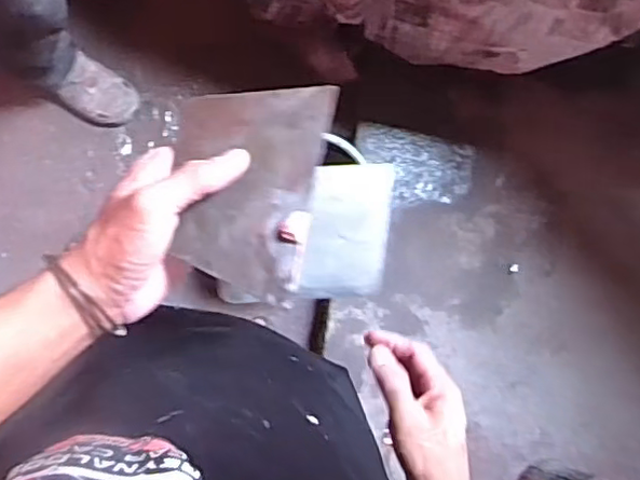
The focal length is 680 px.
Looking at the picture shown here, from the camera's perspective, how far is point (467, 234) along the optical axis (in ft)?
4.577

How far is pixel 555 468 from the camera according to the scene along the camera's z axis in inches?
47.09

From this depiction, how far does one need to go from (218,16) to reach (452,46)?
537 millimetres

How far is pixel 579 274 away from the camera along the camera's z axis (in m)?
1.389

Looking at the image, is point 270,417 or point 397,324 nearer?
point 270,417

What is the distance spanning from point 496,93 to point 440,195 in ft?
0.881

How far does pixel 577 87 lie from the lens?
1416 mm

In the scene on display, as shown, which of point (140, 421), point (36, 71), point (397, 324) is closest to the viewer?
point (140, 421)

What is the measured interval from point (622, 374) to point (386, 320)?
18.77 inches

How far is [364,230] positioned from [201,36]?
120.8cm

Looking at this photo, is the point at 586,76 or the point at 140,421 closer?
the point at 140,421

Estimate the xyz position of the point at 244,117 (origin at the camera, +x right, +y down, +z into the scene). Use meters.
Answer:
(-0.049, -0.079, 0.435)

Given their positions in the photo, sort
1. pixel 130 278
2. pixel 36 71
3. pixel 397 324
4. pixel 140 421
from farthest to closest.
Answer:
pixel 397 324, pixel 36 71, pixel 130 278, pixel 140 421

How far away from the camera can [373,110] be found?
1594mm

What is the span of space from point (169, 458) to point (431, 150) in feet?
4.022

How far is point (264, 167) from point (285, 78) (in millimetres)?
1127

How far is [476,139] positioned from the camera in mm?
1572

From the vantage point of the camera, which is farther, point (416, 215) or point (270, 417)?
point (416, 215)

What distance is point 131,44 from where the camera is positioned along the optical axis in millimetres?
1622

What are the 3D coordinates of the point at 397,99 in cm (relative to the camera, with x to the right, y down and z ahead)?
(17.8, -32.2, 156.2)

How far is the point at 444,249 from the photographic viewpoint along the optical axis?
4.519 ft

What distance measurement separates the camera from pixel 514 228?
139.9cm

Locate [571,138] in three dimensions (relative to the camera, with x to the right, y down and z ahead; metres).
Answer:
(0.556, -0.224, 1.504)
